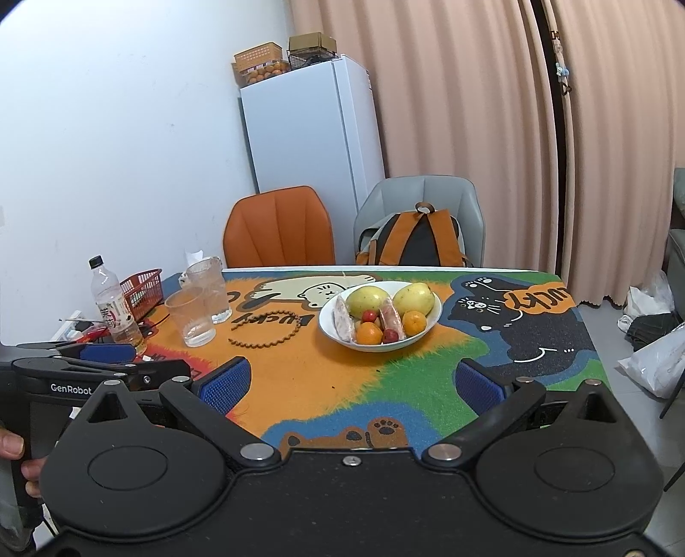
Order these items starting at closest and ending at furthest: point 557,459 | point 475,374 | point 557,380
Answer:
point 557,459, point 475,374, point 557,380

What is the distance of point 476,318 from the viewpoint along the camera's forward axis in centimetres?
53.1

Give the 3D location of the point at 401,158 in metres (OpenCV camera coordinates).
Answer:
(0.277, -0.686, 1.664)

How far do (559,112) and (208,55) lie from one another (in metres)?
1.747

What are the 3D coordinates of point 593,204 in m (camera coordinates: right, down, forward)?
(1.321, -0.427, 1.342)

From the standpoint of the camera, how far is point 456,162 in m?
1.585

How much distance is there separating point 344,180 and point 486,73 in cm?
97.8

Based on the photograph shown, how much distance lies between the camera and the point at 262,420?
0.388 metres

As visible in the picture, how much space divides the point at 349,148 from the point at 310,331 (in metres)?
0.963

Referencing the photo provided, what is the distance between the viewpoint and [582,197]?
1.349 metres

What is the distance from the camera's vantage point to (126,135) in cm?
79.0

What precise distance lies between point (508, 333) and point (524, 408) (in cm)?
45.7

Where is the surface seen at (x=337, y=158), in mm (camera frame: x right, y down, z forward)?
(-63, -533, 1304)

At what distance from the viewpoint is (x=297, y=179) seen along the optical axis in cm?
139.3

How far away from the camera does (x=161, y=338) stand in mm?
616

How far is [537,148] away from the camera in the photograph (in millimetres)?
1346

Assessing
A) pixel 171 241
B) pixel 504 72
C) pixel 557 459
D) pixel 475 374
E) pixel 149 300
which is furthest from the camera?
pixel 504 72

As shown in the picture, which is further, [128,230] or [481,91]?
[481,91]

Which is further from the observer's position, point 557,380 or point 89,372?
point 557,380

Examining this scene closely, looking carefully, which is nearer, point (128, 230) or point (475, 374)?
point (475, 374)

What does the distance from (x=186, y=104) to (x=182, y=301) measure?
930 mm

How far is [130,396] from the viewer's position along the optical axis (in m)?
0.068

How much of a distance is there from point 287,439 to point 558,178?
5.623 feet
